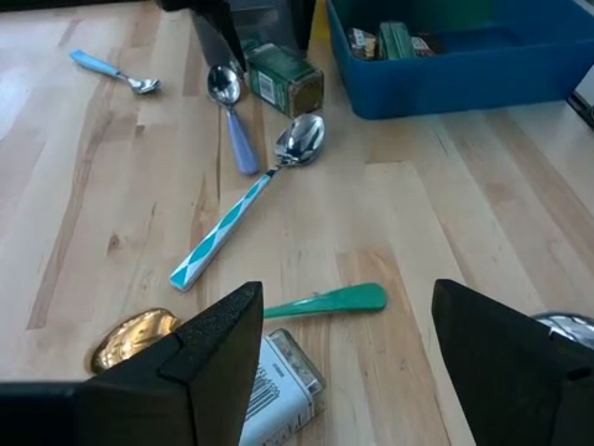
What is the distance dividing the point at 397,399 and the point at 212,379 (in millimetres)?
197

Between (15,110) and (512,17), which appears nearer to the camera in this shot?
(15,110)

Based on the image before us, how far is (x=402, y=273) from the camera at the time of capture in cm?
28.8

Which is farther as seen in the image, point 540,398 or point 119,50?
point 119,50

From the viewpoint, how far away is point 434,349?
251 mm

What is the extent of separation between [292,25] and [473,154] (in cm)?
25.3

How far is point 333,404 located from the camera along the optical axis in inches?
9.23

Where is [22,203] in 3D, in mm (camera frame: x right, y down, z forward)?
(-239, -17, 357)

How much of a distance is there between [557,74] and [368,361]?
1.114 ft

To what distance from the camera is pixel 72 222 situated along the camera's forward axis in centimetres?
33.9

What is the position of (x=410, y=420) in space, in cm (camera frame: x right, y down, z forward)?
(6.5, 11.4, 22.6)

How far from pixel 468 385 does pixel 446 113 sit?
1.217ft

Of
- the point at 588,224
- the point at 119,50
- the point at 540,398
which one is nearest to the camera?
the point at 540,398

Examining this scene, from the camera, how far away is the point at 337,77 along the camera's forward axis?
45.9 centimetres

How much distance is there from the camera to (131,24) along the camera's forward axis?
22.57 inches

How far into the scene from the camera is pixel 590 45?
356 millimetres

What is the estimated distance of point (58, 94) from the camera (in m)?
0.466

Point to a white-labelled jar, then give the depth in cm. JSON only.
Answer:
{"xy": [277, 384], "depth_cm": 20.2}
